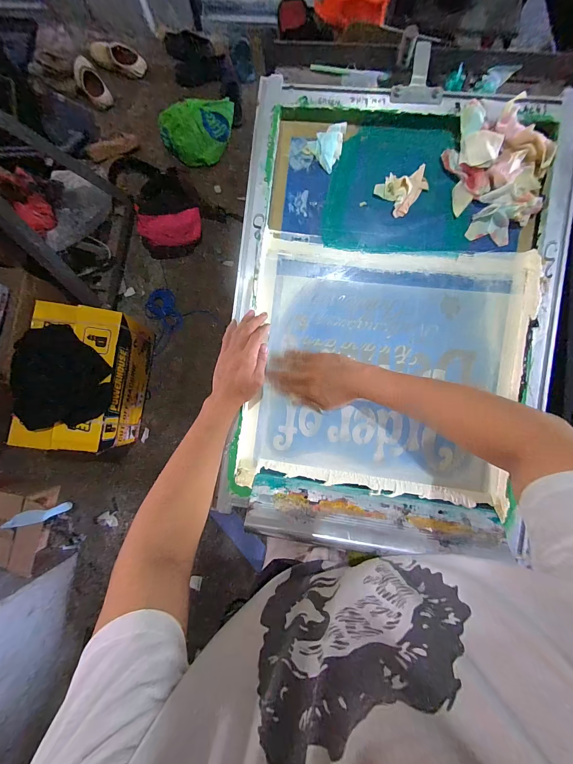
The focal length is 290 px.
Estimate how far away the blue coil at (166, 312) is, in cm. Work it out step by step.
Edge pixels: (164, 288), (164, 330)
Real span ~ 22.1 cm
Span in the image = 330 - 288 = 42 px
Depth = focal length * real span / span in the image = 290 * 22.1 / 42 = 152.6 cm
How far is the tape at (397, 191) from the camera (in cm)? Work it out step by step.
Edge pixels: (384, 200), (424, 164)
Real span ~ 9.3 cm
Span in the image = sqrt((424 - 384)**2 + (200 - 164)**2) = 54 px
Depth = focal length * real span / span in the image = 290 * 9.3 / 54 = 49.9 cm
